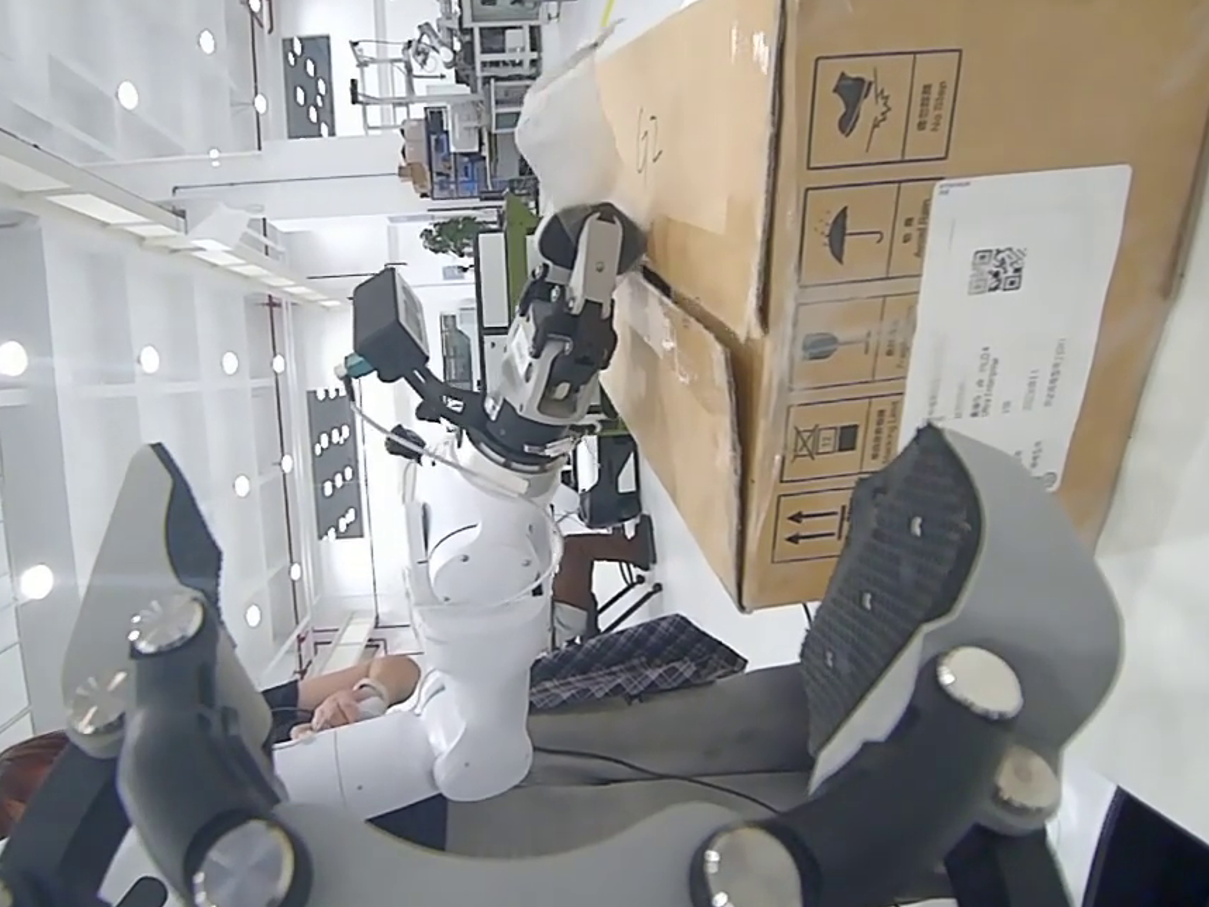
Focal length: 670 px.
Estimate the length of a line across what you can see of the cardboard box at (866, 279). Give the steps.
Actual size ~ 23.4 cm
Edge pixels: (631, 282), (1177, 277)
Apparent size = sqrt((1177 - 631)**2 + (282 - 277)**2) = 546 px
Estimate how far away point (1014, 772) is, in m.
0.067
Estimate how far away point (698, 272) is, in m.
0.287
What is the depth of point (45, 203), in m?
4.740
